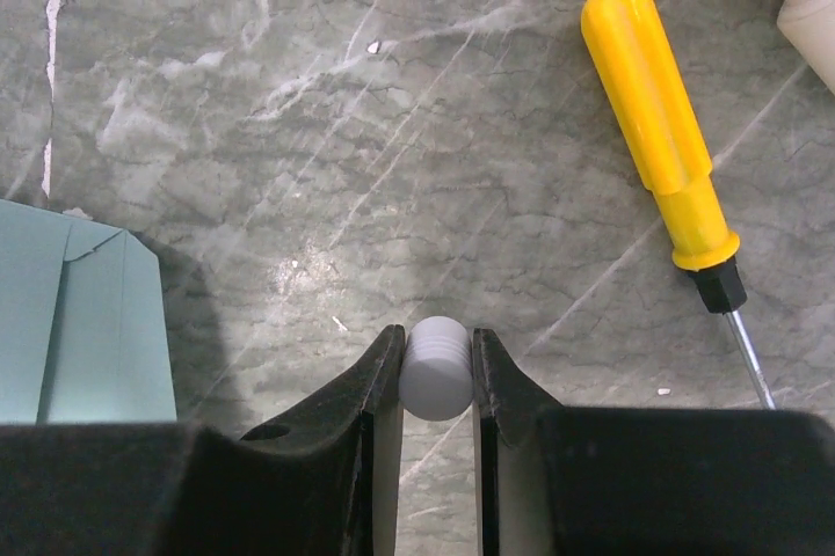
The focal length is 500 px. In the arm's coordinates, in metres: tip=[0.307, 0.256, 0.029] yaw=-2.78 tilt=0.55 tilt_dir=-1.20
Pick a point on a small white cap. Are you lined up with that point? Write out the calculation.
Small white cap: at (435, 371)
Going straight down, the gripper lands at: (444, 338)
Error right in the image ≈ -0.001 m
Error up in the image ≈ 0.004 m
Image right, in the arm's axes = (cos(yaw), sin(yaw)) = (cos(-2.78), sin(-2.78)) = (-0.935, -0.354)
Image up, in the arm's axes = (-sin(yaw), cos(yaw)) = (0.354, -0.935)
Move = error right * image right + error up * image up = -0.001 * (-0.935, -0.354) + 0.004 * (0.354, -0.935) = (0.002, -0.003) m
New position = tip + move = (0.307, 0.256) + (0.002, -0.003) = (0.309, 0.253) m
Distance to move = sqrt(0.002^2 + (-0.003)^2) = 0.004 m
Lined up (within 0.02 m)? 0.004 < 0.02, so yes
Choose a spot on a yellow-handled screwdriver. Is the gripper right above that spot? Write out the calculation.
Yellow-handled screwdriver: at (623, 31)
Going straight down, the gripper lands at: (444, 338)
Error right in the image ≈ 0.047 m
Error up in the image ≈ 0.084 m
Image right, in the arm's axes = (cos(yaw), sin(yaw)) = (cos(-2.78), sin(-2.78)) = (-0.935, -0.354)
Image up, in the arm's axes = (-sin(yaw), cos(yaw)) = (0.354, -0.935)
Move = error right * image right + error up * image up = 0.047 * (-0.935, -0.354) + 0.084 * (0.354, -0.935) = (-0.014, -0.095) m
New position = tip + move = (0.307, 0.256) + (-0.014, -0.095) = (0.293, 0.161) m
Distance to move = sqrt((-0.014)^2 + (-0.095)^2) = 0.096 m
Lined up (within 0.02 m)? 0.096 >= 0.02, so no
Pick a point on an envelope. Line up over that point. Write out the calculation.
Envelope: at (66, 364)
Going straight down, the gripper lands at: (444, 338)
Error right in the image ≈ -0.128 m
Error up in the image ≈ -0.015 m
Image right, in the arm's axes = (cos(yaw), sin(yaw)) = (cos(-2.78), sin(-2.78)) = (-0.935, -0.354)
Image up, in the arm's axes = (-sin(yaw), cos(yaw)) = (0.354, -0.935)
Move = error right * image right + error up * image up = -0.128 * (-0.935, -0.354) + (-0.015) * (0.354, -0.935) = (0.114, 0.059) m
New position = tip + move = (0.307, 0.256) + (0.114, 0.059) = (0.421, 0.315) m
Distance to move = sqrt(0.114^2 + 0.059^2) = 0.128 m
Lined up to begin with (within 0.02 m)? 0.128 >= 0.02, so no
